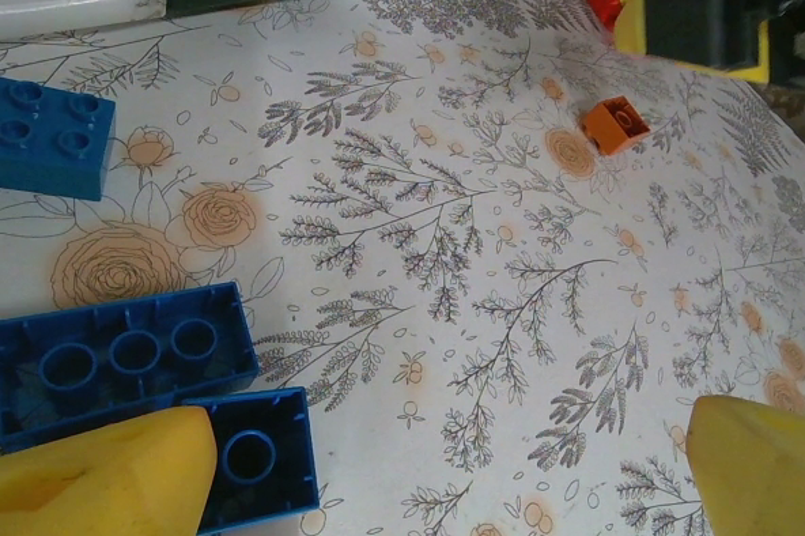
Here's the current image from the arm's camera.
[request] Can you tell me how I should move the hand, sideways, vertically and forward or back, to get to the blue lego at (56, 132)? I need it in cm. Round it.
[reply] 13 to the left, then 3 up, then 10 forward
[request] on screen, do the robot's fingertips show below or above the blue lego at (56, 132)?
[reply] below
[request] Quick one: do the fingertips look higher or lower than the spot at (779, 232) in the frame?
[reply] lower
